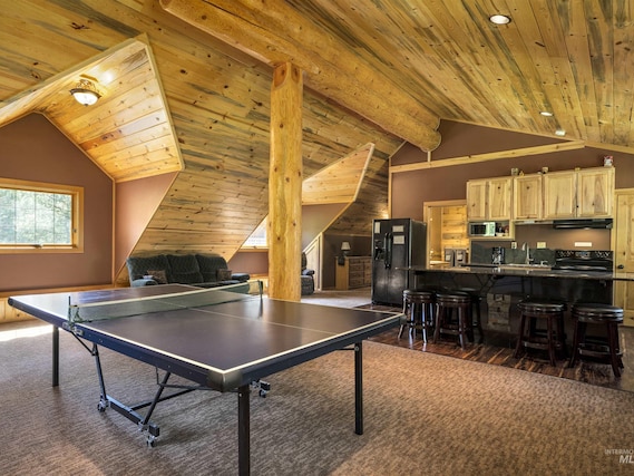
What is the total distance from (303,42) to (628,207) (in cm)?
525

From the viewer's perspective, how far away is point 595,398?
3147mm

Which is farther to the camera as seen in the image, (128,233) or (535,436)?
(128,233)

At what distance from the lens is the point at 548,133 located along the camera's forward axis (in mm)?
6487

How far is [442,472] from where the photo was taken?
2110mm

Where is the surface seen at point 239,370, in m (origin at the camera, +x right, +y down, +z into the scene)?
(-0.27, 0.46, 1.40)

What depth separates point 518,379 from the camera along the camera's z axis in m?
3.54

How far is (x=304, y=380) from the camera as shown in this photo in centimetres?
342

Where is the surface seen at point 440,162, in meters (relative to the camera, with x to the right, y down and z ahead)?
(2.31, -1.42, 7.67)

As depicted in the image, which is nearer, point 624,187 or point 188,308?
point 188,308

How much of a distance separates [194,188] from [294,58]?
2.95 meters

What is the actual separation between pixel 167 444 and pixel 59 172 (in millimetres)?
5399

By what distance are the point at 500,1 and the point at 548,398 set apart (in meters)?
2.85

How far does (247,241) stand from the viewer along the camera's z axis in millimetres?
9064

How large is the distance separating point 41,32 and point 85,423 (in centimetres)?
315

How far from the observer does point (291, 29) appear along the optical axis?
12.1 ft

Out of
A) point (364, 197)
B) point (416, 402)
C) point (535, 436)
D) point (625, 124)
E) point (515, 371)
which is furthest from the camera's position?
point (364, 197)

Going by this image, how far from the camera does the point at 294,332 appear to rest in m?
1.98

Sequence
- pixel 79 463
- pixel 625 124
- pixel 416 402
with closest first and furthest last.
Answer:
pixel 79 463
pixel 416 402
pixel 625 124

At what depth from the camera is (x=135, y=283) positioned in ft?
19.8

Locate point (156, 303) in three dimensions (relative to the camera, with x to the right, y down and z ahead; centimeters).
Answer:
(-116, 48, 288)

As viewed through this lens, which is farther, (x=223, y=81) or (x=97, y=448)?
(x=223, y=81)

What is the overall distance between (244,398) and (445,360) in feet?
9.64
